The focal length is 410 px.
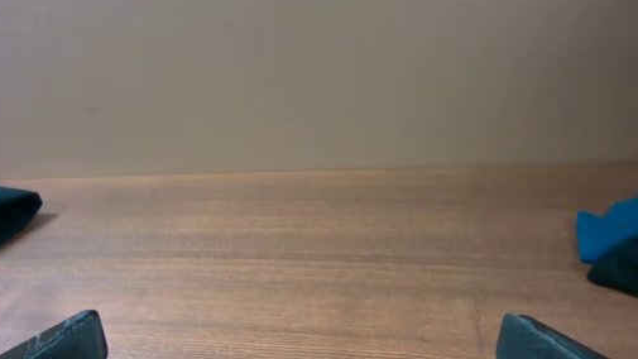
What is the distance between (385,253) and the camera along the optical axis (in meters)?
0.429

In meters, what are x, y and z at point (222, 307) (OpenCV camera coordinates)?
(-0.088, 0.118, 0.374)

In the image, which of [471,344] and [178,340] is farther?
[178,340]

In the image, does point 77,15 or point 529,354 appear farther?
point 77,15

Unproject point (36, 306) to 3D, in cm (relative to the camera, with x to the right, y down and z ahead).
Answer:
(-28.2, 12.7, 39.9)

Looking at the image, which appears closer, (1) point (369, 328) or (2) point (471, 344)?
(2) point (471, 344)

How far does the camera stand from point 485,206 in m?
0.497

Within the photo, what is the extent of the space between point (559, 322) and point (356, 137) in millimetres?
358

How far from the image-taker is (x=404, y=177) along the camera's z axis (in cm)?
58.4

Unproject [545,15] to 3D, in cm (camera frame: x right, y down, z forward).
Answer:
(27.6, -20.0, 50.4)

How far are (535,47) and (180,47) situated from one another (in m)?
0.474

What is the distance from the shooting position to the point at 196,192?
0.602m

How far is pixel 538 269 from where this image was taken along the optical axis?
385mm

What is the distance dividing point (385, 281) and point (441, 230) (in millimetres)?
107

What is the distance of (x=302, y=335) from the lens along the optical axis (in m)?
0.336

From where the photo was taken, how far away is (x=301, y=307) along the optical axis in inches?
14.45

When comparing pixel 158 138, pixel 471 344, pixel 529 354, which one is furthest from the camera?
pixel 158 138

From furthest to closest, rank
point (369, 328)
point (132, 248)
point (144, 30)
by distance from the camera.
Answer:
1. point (144, 30)
2. point (132, 248)
3. point (369, 328)

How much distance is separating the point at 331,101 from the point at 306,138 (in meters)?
0.069

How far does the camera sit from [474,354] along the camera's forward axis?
0.306m

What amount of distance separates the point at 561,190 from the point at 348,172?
28.1 cm

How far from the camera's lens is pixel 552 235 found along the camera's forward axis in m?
0.430

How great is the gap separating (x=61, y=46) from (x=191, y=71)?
0.658ft
